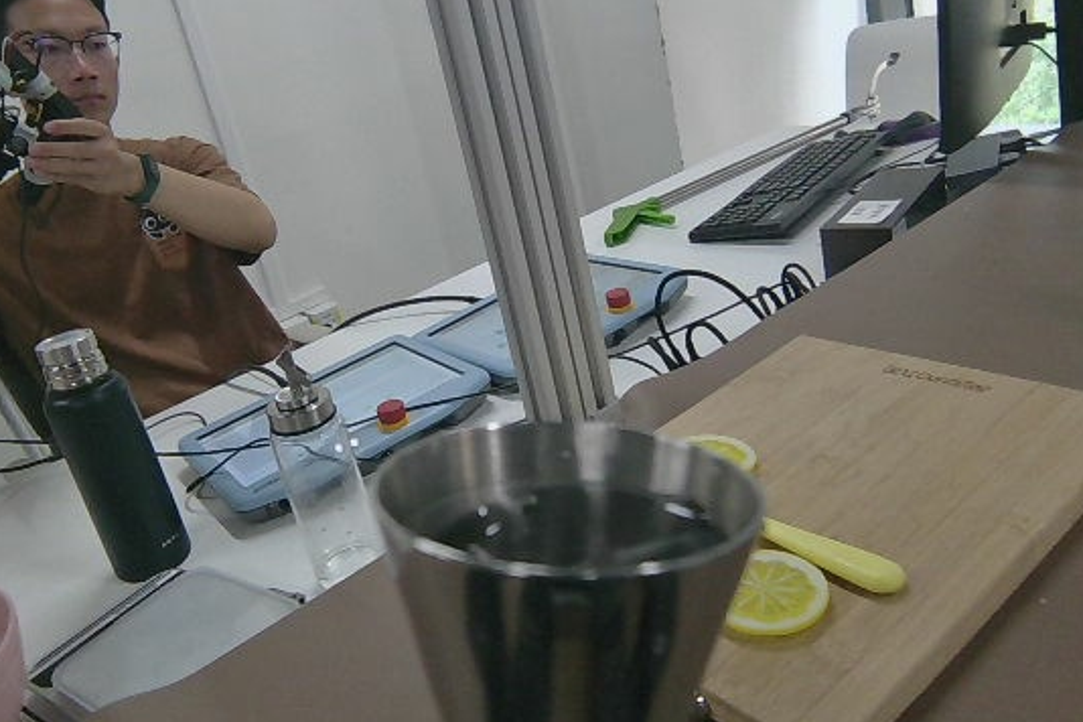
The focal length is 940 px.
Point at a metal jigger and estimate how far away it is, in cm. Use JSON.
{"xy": [633, 518], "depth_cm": 13.9}
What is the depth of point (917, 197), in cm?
112.0
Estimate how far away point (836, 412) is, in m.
0.609
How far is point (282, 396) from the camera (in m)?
0.715
